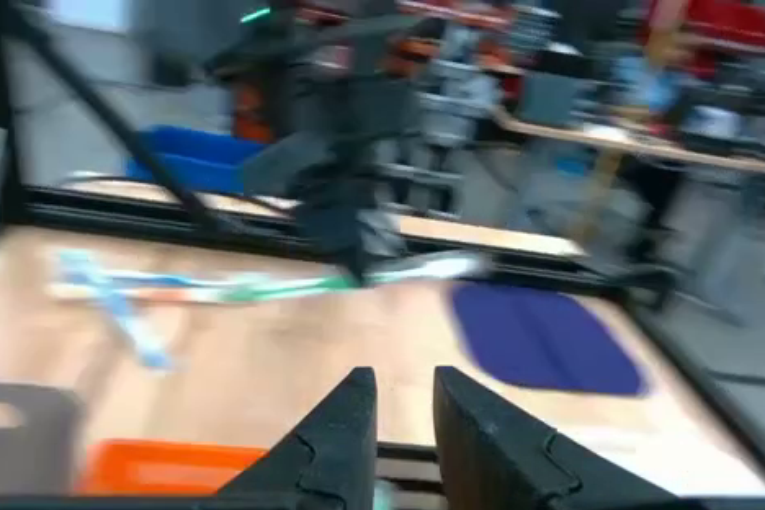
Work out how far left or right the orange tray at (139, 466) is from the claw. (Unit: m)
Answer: left by 0.127 m
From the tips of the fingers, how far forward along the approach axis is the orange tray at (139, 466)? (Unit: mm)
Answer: approx. 140 mm
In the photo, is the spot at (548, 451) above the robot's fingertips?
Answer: no
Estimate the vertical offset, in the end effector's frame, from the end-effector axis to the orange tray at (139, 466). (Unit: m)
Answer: down by 0.133 m
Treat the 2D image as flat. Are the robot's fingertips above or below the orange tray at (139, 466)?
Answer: above
